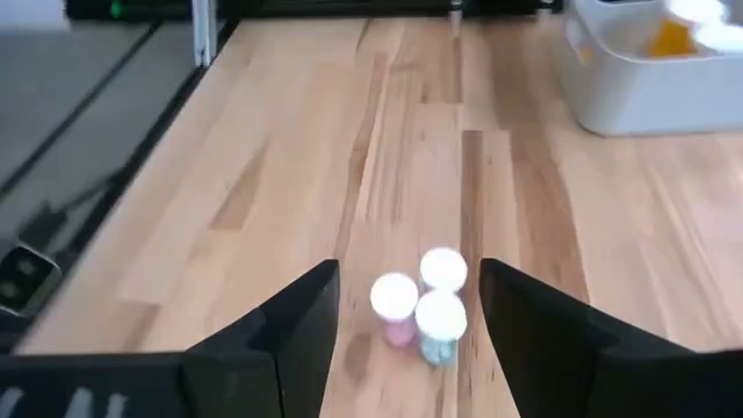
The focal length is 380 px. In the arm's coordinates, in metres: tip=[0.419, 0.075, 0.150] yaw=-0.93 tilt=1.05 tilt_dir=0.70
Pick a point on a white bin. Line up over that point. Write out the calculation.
White bin: at (635, 94)
Going straight down, the gripper lands at: (422, 400)
Gap right in the image ≈ 0.184 m
Gap up in the image ≈ 0.205 m
Image right, in the arm's axes = (cos(yaw), sin(yaw)) = (cos(-0.93), sin(-0.93)) = (0.598, -0.802)
Image up, in the arm's axes = (-sin(yaw), cos(yaw)) = (0.802, 0.598)
Move = gap right * image right + gap up * image up = 0.184 * (0.598, -0.802) + 0.205 * (0.802, 0.598) = (0.274, -0.025) m
Target = tip + move = (0.419, 0.075) + (0.274, -0.025) = (0.693, 0.050) m
Length of the move = sqrt(0.274^2 + (-0.025)^2) = 0.275 m
Lined up before the move (within 0.02 m)? 0.275 >= 0.02, so no
